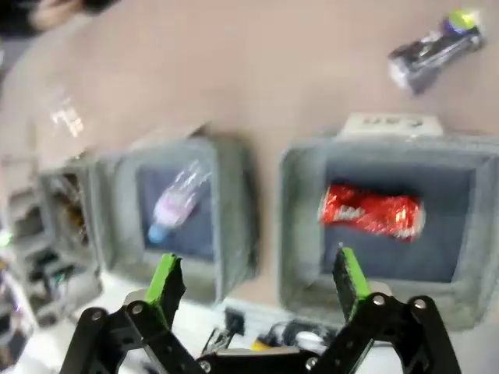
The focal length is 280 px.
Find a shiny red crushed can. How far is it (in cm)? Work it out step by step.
Position in the image: (372, 211)
Opposite edges: (368, 232), (376, 193)
Apparent span = √((376 − 368)² + (232 − 193)²) = 40 px
Real span ≈ 4.7 cm
Depth = focal length × real span / apparent span = 280 × 4.7 / 40 = 32.9 cm
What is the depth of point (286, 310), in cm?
35.0
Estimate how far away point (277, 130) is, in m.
0.390
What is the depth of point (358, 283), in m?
0.109
